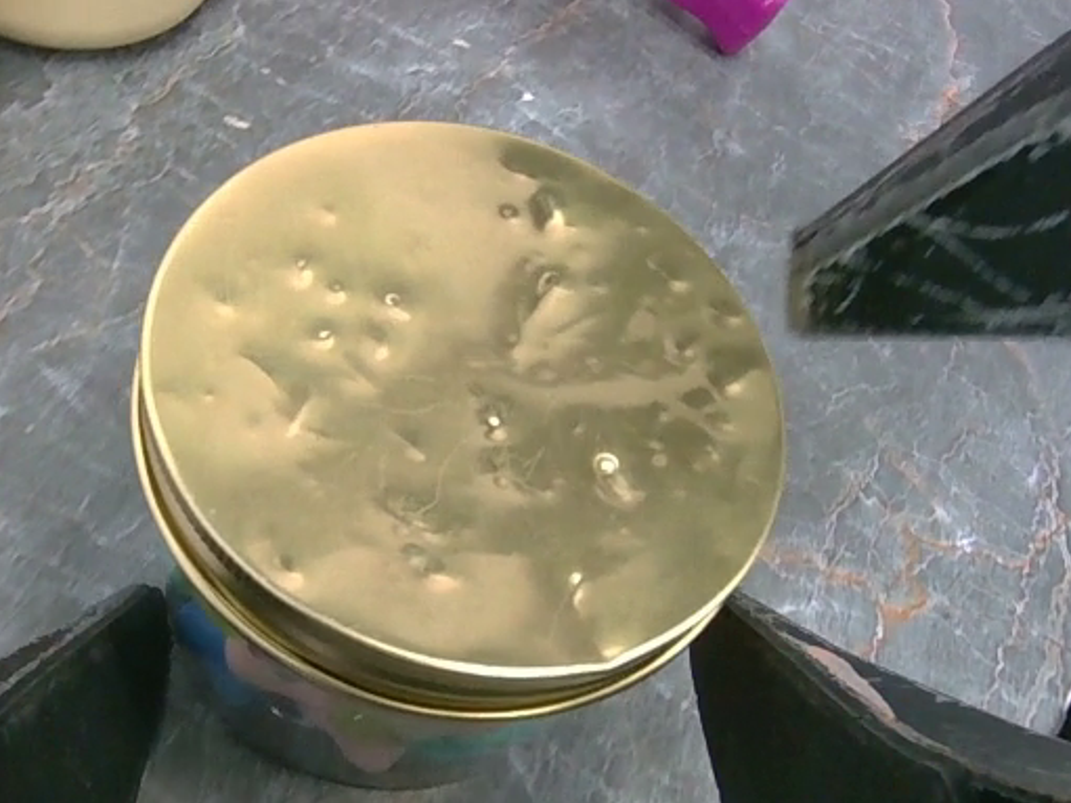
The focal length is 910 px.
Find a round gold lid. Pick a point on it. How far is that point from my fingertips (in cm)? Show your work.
Where the fingertips would meet: at (425, 609), depth ≈ 14.9 cm
Round gold lid: at (464, 407), depth ≈ 10.5 cm
Ahead = object depth − fingertip depth = 10.5 − 14.9 = -4.4 cm
Right of the fingertips ≈ 0.5 cm
Down from the fingertips ≈ -2.9 cm
Total distance = √(ahead² + right² + down²) = √((-4.4)² + 0.5² + (-2.9)²) = 5.3 cm
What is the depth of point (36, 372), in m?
0.168
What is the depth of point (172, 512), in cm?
10.1
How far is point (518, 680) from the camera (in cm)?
9.3
